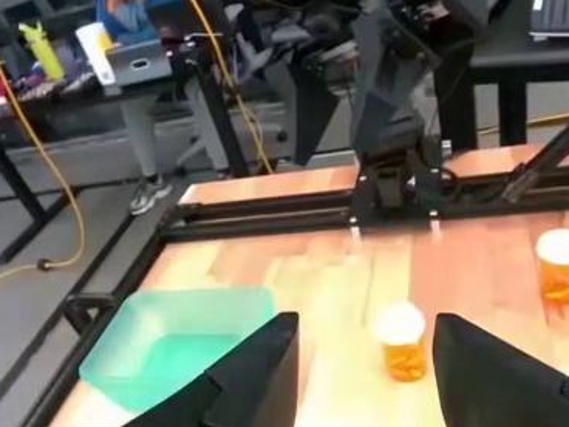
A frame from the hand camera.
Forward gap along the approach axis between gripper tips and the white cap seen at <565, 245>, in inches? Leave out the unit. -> 14.4
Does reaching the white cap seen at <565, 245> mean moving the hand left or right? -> right
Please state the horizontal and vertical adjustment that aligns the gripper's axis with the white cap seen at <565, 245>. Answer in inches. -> right 9.0 and down 3.9
